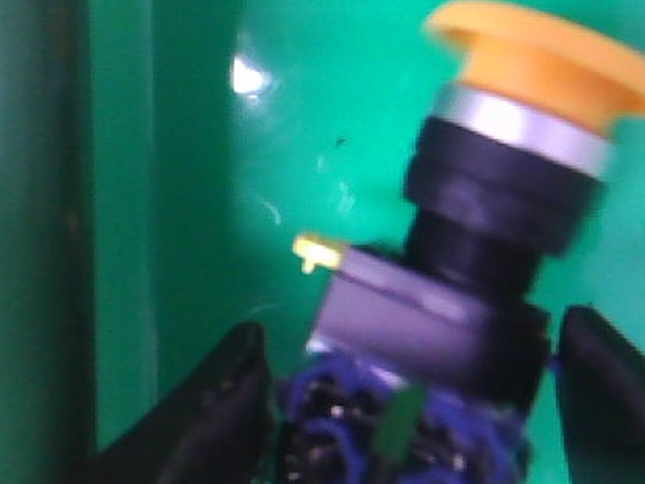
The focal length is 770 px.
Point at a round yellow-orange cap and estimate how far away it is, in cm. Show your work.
Location: (531, 58)
Opposite edges: (537, 108), (569, 22)
Span in the image = √((569 − 537)² + (108 − 22)²) = 92 px
Real span ≈ 1.2 cm
Distance from the camera = focal length × real span ÷ span in the image = 770 × 1.2 ÷ 92 = 10.0 cm
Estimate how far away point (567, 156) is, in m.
0.104
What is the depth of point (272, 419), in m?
0.108
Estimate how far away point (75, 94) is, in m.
0.092
